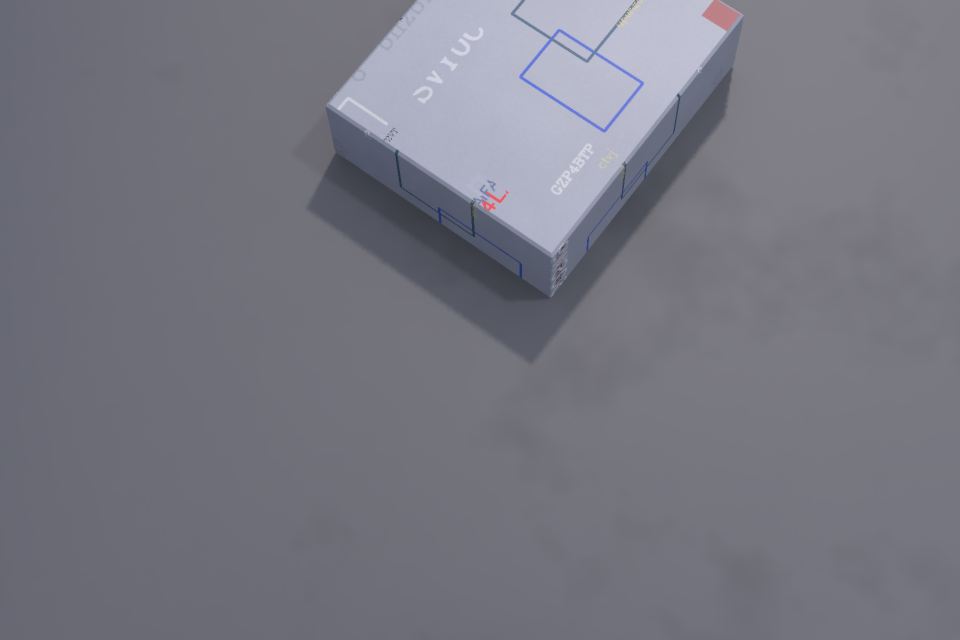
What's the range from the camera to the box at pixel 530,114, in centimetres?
~47.7 cm.

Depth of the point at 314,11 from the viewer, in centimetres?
~52.2 cm.

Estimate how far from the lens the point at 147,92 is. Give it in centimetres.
~51.4 cm.

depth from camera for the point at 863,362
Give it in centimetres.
~48.1 cm.

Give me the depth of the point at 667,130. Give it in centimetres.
~49.0 cm.

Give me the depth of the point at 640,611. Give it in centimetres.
~45.9 cm.

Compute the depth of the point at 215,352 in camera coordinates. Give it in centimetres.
~48.6 cm.

